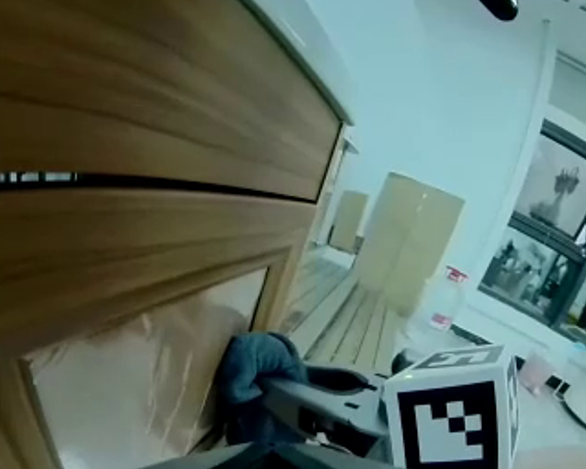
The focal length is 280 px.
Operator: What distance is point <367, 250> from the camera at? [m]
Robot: 2.280 meters
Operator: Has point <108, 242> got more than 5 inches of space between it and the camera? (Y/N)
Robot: N
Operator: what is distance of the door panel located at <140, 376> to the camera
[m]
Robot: 0.108 meters
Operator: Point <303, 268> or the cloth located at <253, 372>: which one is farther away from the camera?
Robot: Point <303, 268>
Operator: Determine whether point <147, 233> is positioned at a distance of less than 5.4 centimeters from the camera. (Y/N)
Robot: N
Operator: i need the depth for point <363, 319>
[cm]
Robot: 157.0 centimeters
